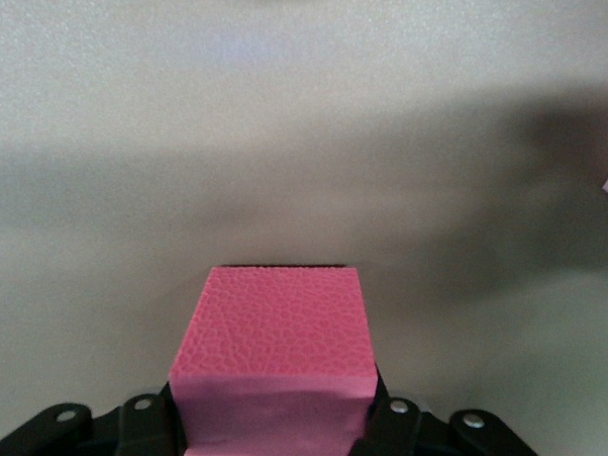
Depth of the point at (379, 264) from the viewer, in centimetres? The camera is 16.9cm from the point at (379, 264).
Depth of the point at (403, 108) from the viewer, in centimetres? The camera is 14.9cm from the point at (403, 108).
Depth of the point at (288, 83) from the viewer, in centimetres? The camera is 14.3cm from the point at (288, 83).
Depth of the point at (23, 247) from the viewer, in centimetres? The camera is 15.5cm from the point at (23, 247).
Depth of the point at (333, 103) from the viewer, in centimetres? The camera is 14.6cm from the point at (333, 103).
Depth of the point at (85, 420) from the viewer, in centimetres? The camera is 10.5cm from the point at (85, 420).
